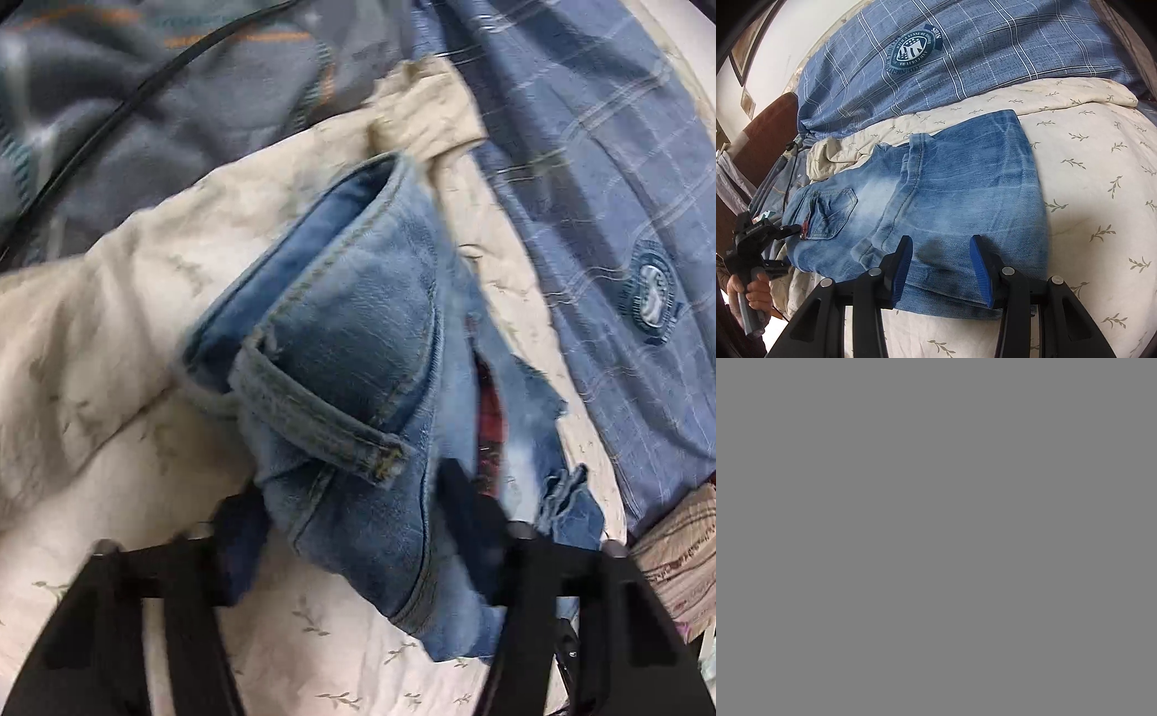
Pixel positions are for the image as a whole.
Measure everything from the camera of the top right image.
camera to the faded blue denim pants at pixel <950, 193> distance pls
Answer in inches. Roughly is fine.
The depth is 6 in.
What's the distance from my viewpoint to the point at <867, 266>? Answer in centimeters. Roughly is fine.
Close to 14 cm.
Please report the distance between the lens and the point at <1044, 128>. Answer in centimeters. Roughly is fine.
I'd estimate 17 cm.
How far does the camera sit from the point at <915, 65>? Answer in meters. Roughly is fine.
0.30 m or so.
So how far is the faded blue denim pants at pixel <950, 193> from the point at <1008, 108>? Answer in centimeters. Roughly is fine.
Roughly 18 cm.
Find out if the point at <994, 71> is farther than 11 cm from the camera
Yes.
